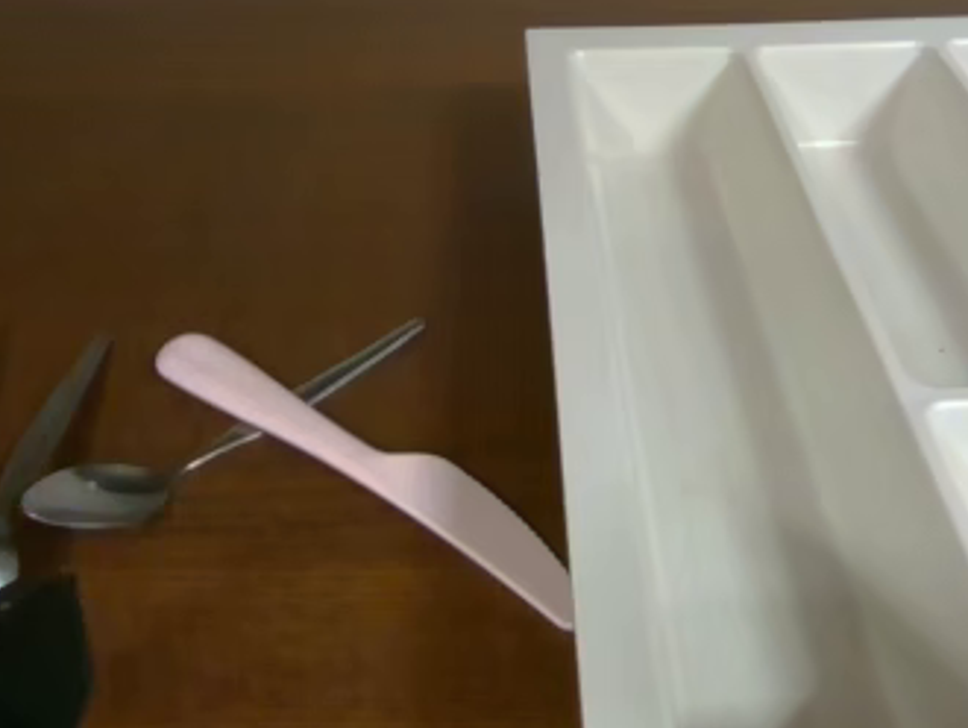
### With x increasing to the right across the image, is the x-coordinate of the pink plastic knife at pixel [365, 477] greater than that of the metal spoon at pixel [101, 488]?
yes

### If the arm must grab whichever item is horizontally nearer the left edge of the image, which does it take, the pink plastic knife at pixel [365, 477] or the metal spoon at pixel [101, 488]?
the metal spoon

